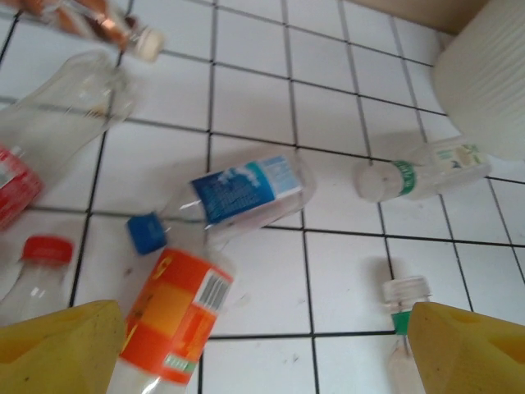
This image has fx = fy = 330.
Are my fingertips within 25 centimetres of the orange-label bottle seen at x=176, y=316? Yes or no?

Yes

With 50 centimetres more along my pointing direction, would I still be short of the white-capped bottle seen at x=426, y=168? Yes or no?

No

What advance is still needed to bring the fingertips level with the blue-label bottle seen at x=238, y=190?

17 centimetres

can u tell if the blue-label bottle seen at x=238, y=190 is left or right of gripper

Left

